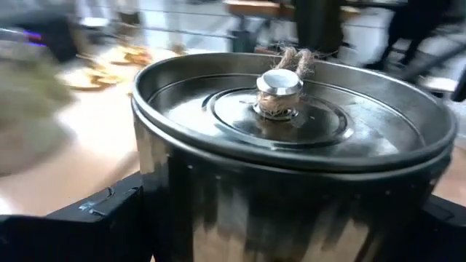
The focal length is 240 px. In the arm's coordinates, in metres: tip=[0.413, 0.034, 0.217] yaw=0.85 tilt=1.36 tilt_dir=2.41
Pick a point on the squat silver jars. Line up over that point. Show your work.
Squat silver jars: at (292, 138)
Where the gripper would land: (256, 174)
Offset right in the picture ≈ 0.007 m
Offset up in the picture ≈ -0.020 m (measured parallel to the ground, though from here the point appears above the landing spot)
Picture right, in the arm's axes = (cos(yaw), sin(yaw)) = (cos(0.85), sin(0.85)) = (0.660, 0.751)
Picture up, in the arm's axes = (-sin(yaw), cos(yaw)) = (-0.751, 0.660)
Move = offset right × picture right + offset up × picture up = 0.007 × (0.660, 0.751) + (-0.020) × (-0.751, 0.660) = (0.020, -0.008) m
Target = tip + move = (0.413, 0.034) + (0.020, -0.008) = (0.433, 0.026) m
Distance to move = √(0.020² + (-0.008)²) = 0.022 m
Lined up already (within 0.02 m)? 0.022 ≥ 0.02, so no
